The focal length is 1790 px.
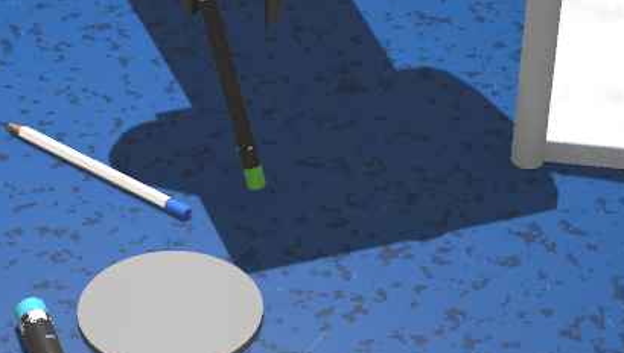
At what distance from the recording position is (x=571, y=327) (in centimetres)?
94.2

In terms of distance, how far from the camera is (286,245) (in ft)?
3.263

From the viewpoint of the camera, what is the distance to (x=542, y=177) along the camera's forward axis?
1.054 metres

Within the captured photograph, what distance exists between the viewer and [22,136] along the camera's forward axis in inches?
42.12

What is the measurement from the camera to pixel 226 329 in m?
0.929

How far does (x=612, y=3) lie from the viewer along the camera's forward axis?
3.963 ft

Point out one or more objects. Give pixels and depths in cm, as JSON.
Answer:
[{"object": "pen", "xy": [230, 84], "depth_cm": 100.1}, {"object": "pencil", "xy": [102, 171], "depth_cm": 103.8}, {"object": "coaster", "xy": [169, 312], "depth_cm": 93.9}]

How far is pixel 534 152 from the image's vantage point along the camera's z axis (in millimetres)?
1054
